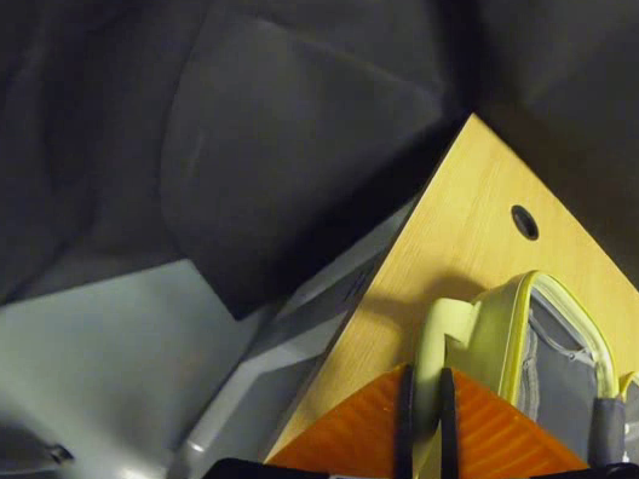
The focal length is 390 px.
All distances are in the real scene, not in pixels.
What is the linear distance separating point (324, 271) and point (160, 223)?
394mm

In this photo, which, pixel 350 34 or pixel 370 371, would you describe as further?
pixel 350 34

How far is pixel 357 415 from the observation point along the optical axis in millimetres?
110

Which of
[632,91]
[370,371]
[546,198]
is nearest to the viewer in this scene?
[370,371]

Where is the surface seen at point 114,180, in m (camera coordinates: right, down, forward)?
(-0.359, -0.101, 0.591)

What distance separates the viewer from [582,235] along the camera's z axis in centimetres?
56.0

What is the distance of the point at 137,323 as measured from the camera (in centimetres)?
91.5

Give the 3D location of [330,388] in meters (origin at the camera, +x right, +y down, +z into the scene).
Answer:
(0.002, 0.109, 0.234)

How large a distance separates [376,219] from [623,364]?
558 millimetres

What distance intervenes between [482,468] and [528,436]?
0.067 ft

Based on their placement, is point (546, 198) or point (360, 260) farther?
point (360, 260)

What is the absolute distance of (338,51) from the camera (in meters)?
0.497

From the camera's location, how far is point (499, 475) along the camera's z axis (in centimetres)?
7.1

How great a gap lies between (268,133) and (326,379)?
18.39 inches

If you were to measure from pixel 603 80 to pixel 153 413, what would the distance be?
117.3 cm

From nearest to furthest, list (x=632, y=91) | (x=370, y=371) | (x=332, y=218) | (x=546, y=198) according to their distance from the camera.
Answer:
(x=370, y=371) → (x=632, y=91) → (x=546, y=198) → (x=332, y=218)

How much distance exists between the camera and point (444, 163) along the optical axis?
438mm

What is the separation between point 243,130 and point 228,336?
0.646 meters

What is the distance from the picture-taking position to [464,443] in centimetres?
8.9

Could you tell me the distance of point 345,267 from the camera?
82.0 centimetres

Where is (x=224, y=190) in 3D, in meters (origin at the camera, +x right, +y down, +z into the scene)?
(-0.171, -0.093, 0.668)

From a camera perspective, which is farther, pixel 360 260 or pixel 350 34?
pixel 360 260

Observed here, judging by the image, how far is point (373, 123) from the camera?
1.952 ft
